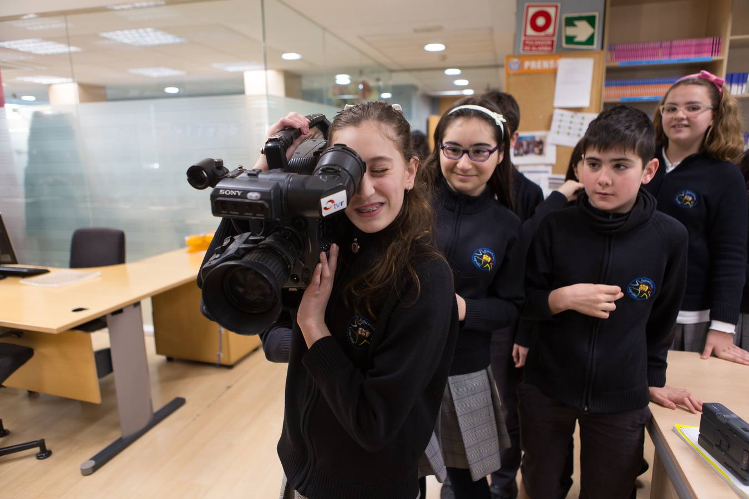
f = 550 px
The estimated depth of the white headband from the camera is 129.3 cm.
Measured across, the camera lens @ 252,284 comes to 10.1 cm.
Comparing how far the camera lens @ 252,284 and the black trousers @ 509,403 are from the camera, the nearer is the camera lens.
The distance from the camera to the video camera @ 278,220 is 78.1 cm.
